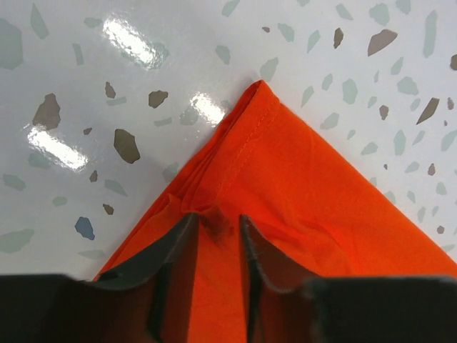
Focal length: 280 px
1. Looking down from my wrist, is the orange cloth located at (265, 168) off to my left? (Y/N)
N
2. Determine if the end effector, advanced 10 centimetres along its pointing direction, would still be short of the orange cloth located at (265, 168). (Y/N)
N
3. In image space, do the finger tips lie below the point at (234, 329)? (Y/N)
N
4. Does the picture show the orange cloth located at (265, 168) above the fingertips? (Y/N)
Y
